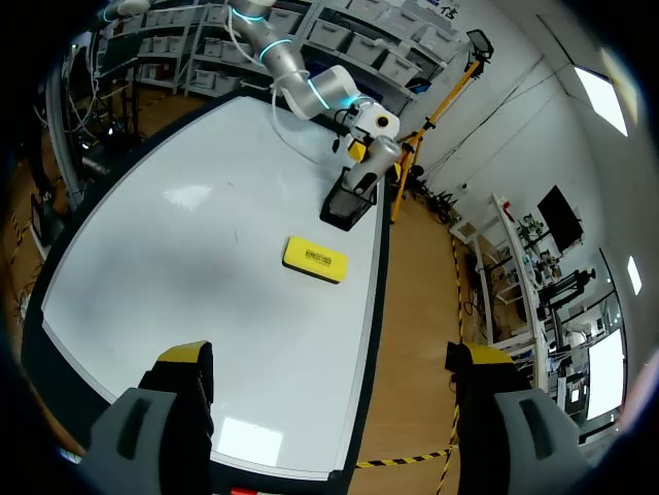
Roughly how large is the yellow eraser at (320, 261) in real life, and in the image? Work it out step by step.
True size ≈ 10.8 cm
Endpoints: (286, 249), (346, 271)
Apparent size = sqrt((346 - 286)^2 + (271 - 249)^2) = 64 px
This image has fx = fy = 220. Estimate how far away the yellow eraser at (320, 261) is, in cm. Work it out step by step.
Distance from the camera = focal length * true size / apparent size = 220 * 10.8 / 64 = 37.1 cm
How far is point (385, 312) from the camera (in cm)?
138.5
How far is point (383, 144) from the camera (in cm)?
29.8
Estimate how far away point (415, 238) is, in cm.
194.3
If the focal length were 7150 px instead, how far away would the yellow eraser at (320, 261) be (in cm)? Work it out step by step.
Distance from the camera = focal length * true size / apparent size = 7150 * 10.8 / 64 = 1206.6 cm
